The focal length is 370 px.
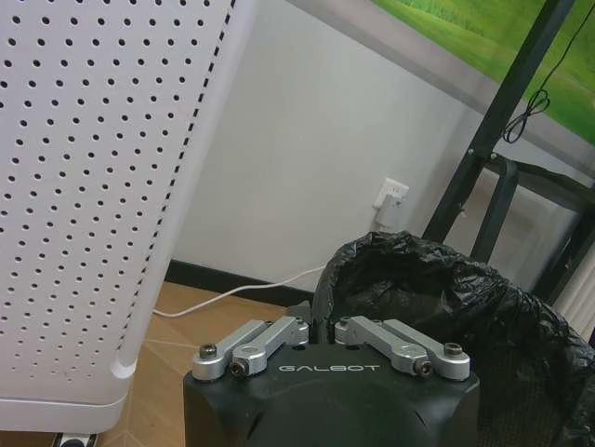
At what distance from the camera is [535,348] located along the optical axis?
0.28 meters

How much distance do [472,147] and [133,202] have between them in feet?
2.73

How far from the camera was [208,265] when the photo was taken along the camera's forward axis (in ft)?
3.03

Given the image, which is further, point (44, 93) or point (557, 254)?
point (557, 254)

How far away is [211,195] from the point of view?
858 millimetres

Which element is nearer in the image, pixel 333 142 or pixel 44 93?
pixel 44 93

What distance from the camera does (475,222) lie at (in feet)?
3.72

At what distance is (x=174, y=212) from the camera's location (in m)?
0.36

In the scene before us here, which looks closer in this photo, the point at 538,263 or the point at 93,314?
the point at 93,314

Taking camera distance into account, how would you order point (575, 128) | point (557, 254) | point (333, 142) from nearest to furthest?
point (333, 142) → point (575, 128) → point (557, 254)

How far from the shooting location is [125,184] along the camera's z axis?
33.1 centimetres

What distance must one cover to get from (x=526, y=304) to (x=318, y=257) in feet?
2.42

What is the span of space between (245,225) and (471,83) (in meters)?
0.69

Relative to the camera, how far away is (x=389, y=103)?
0.90 metres

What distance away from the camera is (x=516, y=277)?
1.29 m

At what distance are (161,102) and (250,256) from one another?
0.66 metres

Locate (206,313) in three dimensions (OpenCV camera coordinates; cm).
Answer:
(-21.2, 19.3, 84.6)

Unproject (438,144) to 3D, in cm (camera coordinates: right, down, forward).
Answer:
(37.9, -23.0, 99.0)

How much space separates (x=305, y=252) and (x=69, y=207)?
2.330 ft

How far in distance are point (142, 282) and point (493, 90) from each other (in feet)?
3.31

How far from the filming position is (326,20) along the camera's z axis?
79.0 centimetres

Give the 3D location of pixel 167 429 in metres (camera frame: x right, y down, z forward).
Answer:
(-0.190, 0.290, 0.529)

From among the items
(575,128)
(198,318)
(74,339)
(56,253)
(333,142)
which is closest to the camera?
(56,253)
